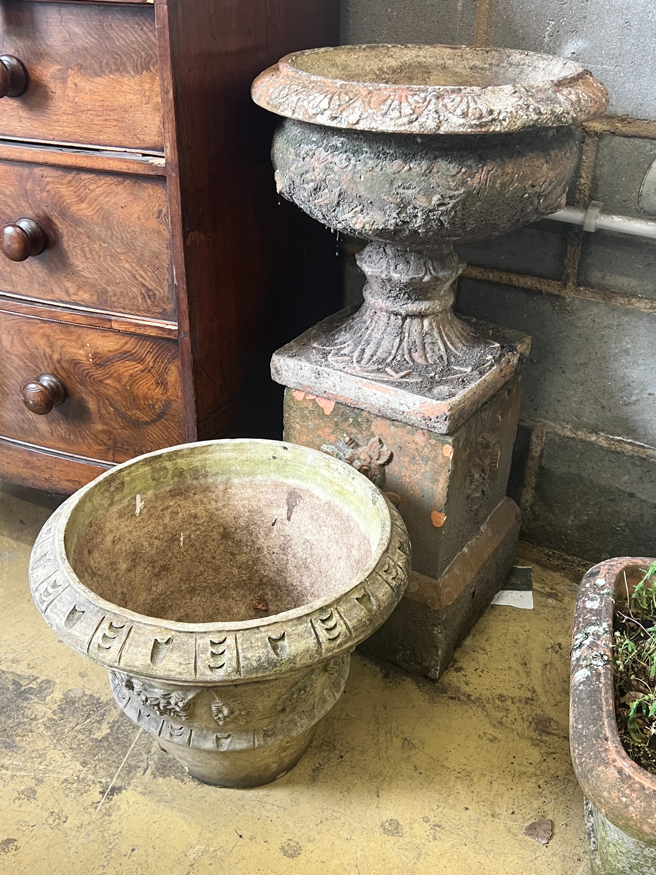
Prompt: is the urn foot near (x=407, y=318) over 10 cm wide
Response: yes

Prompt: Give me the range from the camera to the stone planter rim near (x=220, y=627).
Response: About 129.0 cm from the camera.

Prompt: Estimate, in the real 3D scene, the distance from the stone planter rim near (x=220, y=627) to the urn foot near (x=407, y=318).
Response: I'd say 53.0 cm.

